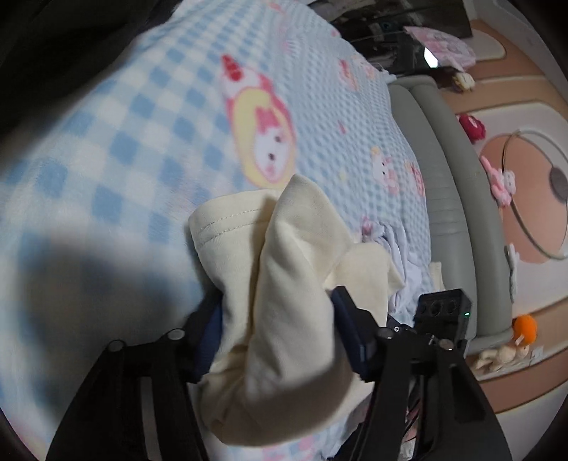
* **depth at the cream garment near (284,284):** 9.8 cm
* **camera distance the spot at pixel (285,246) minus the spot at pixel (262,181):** -6.8 cm
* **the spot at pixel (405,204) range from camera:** 57.9 cm
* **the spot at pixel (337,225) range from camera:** 11.6 cm
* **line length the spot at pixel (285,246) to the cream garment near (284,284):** 1.8 cm
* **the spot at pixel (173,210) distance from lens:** 10.3 cm
